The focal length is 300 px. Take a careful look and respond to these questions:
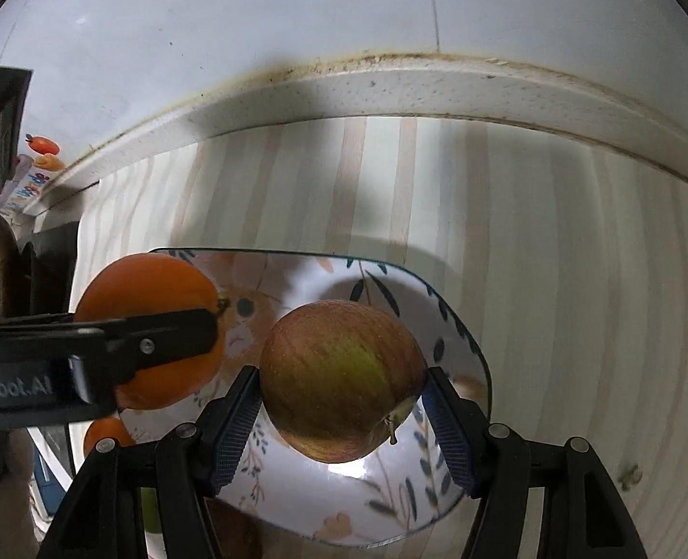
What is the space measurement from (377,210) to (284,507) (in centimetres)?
18.7

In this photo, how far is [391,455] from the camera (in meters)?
0.137

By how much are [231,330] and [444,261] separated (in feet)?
0.443

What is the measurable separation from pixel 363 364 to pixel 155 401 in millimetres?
112

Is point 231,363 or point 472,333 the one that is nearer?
point 472,333

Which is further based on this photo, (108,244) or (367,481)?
(108,244)

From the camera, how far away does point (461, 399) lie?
8.3 cm

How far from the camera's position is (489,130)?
162 millimetres

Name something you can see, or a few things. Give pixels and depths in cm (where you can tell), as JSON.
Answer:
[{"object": "red-green apple", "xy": [339, 377], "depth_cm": 8.8}, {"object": "dark stove", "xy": [50, 256]}, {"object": "orange", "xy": [151, 285], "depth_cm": 12.9}]

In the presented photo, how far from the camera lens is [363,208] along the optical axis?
176 mm

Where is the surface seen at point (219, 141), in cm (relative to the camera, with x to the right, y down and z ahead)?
(-10.8, -12.2, 22.5)

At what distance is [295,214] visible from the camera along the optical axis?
189 millimetres

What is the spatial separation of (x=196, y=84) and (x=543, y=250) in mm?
263

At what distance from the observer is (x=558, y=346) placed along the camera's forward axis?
0.131 metres

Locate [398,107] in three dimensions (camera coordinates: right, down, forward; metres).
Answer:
(0.037, -0.117, 0.176)

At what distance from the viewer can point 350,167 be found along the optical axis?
7.25 inches

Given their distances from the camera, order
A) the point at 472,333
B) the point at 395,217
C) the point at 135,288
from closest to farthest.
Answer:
the point at 135,288, the point at 472,333, the point at 395,217

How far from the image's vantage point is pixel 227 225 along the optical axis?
20.4 cm
